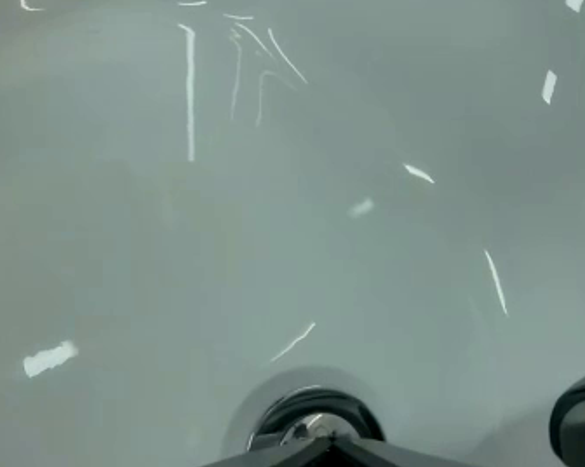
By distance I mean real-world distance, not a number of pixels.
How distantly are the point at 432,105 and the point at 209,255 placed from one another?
0.22 metres

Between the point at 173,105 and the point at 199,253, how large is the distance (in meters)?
0.14

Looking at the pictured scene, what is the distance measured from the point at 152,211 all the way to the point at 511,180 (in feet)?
0.82

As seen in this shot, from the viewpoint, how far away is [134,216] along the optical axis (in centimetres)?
13.3

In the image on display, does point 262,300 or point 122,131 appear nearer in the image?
point 262,300

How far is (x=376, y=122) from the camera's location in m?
0.21

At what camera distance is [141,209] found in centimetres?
13.6

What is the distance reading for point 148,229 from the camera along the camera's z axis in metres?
0.13

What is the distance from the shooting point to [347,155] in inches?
7.56

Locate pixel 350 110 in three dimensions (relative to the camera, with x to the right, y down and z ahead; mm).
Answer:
(45, -103, 216)

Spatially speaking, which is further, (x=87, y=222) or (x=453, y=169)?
(x=453, y=169)

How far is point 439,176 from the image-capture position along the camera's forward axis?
18.8cm

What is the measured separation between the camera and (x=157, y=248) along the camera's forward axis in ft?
0.42

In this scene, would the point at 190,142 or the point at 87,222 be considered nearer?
the point at 87,222

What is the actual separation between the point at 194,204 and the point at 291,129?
9.7 cm

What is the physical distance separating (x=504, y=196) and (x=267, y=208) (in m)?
0.18

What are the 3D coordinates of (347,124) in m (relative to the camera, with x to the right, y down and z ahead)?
(0.041, -0.087, 0.208)

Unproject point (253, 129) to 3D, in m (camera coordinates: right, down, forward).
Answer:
(-0.029, -0.076, 0.197)

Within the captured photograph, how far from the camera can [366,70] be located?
244mm

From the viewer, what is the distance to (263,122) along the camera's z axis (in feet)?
0.67
